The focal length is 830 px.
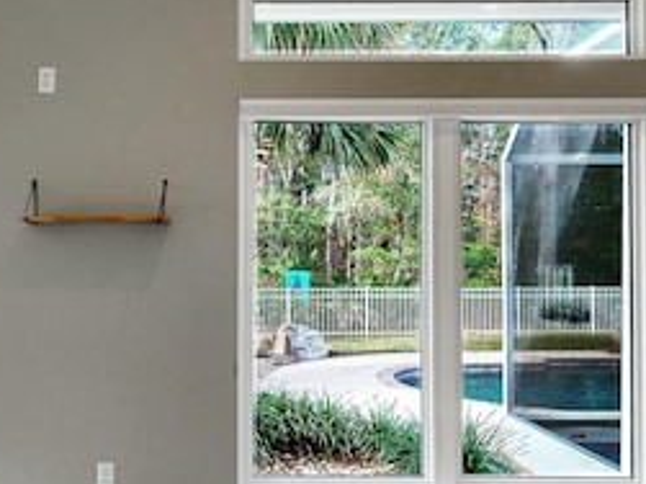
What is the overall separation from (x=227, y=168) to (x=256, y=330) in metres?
0.72

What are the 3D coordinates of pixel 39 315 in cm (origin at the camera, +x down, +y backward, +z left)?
(31, -356, 121)

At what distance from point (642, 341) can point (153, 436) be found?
2.16 m

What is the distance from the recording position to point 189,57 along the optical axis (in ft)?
11.8

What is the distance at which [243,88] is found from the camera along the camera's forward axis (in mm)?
3598

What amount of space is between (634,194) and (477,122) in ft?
2.51

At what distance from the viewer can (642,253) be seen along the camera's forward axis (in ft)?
11.9

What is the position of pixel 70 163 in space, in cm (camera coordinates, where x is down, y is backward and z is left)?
(-33, -358, 108)

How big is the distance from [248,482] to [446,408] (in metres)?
0.92

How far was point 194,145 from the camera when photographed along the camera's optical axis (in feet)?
11.8

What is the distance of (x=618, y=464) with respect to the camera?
367 centimetres

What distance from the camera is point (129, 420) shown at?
3555 millimetres

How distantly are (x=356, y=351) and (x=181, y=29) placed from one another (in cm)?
159

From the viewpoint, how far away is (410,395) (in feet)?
12.1

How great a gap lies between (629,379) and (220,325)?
5.95 feet

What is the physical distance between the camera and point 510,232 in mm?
3681

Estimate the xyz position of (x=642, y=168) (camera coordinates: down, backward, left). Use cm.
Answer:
(-32, -364, -140)

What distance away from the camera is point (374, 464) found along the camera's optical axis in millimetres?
3706
